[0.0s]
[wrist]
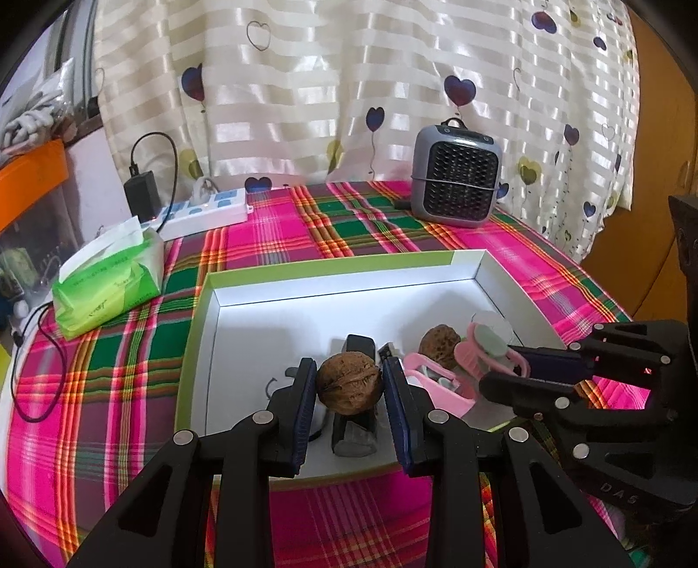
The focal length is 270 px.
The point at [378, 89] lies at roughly three hundred thirty millimetres from the camera.
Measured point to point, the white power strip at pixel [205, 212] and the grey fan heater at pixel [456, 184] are three hundred nineteen millimetres apart.
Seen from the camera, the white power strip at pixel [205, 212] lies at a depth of two hundred ninety-nine millimetres.
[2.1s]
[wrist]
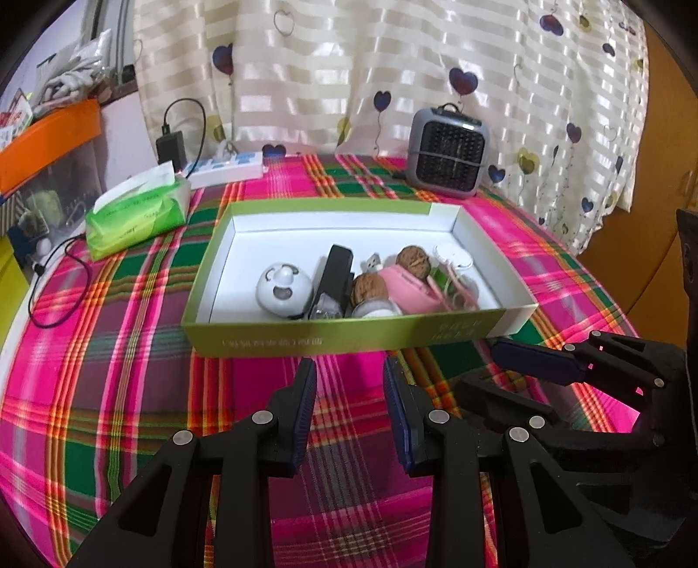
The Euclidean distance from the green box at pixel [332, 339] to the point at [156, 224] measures two hundred thirty-four millimetres.
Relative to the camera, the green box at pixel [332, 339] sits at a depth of one hundred fifty-two millimetres.
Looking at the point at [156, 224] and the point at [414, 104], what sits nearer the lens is the point at [156, 224].
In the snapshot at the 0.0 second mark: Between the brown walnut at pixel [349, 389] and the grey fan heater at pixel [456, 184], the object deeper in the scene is the grey fan heater.
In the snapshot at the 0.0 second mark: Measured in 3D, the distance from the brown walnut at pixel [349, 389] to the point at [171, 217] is three hundred thirty-two millimetres.
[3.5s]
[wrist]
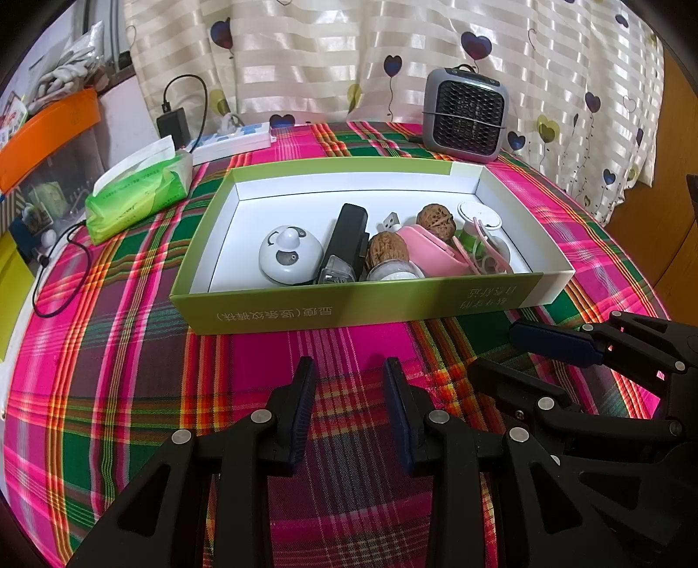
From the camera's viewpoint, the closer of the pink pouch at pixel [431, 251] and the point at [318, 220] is the pink pouch at pixel [431, 251].
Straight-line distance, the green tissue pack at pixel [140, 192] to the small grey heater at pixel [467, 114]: four hundred four millimetres.
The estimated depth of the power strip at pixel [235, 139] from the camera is three hundred eleven millimetres.
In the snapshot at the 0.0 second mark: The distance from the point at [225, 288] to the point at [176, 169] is two hundred twenty millimetres.
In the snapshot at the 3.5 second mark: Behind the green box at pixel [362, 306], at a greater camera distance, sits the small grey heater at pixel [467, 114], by one hundred forty-one millimetres.
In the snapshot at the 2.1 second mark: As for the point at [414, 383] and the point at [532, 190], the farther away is the point at [532, 190].
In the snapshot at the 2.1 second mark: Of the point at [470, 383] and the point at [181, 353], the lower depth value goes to the point at [470, 383].
